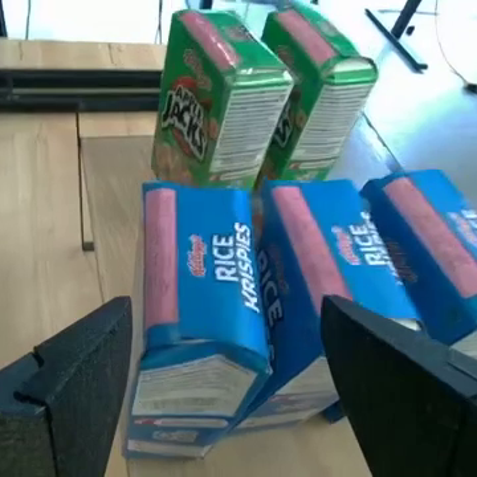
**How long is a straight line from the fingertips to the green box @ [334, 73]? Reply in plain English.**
The gap between the jaw tips and the green box @ [334, 73] is about 17.7 cm.

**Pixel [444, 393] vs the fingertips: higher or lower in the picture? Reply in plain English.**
Pixel [444, 393] is lower in the picture.

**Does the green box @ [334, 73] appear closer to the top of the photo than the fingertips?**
Yes.

